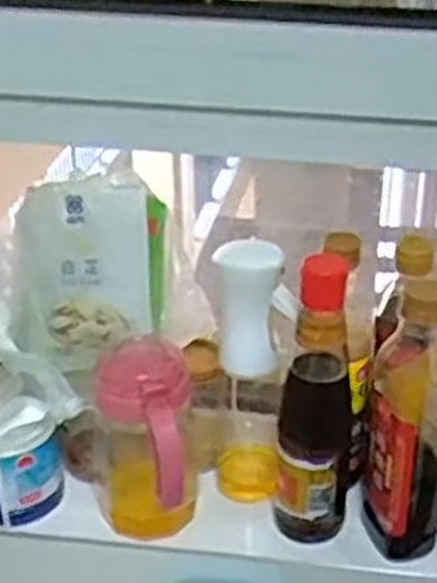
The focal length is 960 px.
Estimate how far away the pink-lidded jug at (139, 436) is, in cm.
78.3
